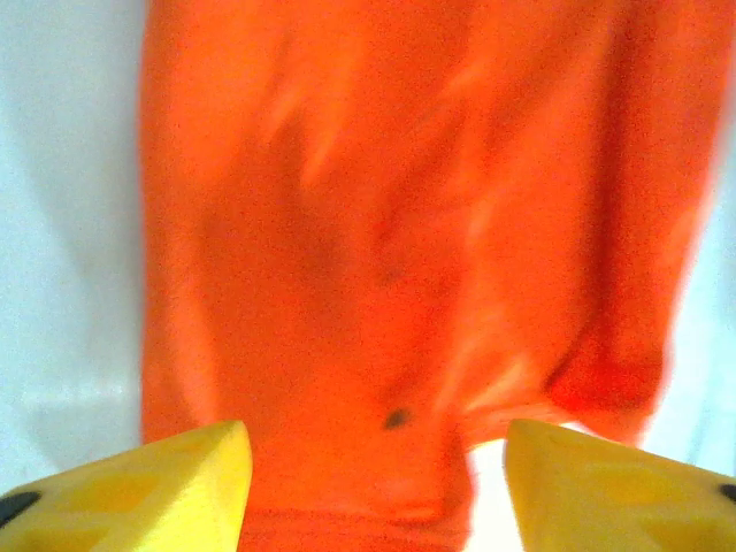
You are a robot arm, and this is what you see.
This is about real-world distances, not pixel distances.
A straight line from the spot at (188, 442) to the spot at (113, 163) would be 3.2 inches long.
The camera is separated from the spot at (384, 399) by 6.0 inches.
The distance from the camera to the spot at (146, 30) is 4.6 inches.
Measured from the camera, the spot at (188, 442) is 3.2 inches away.
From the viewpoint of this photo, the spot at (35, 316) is 4.8 inches away.
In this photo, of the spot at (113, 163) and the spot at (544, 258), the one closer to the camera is the spot at (113, 163).
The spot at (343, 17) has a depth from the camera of 5.2 inches.
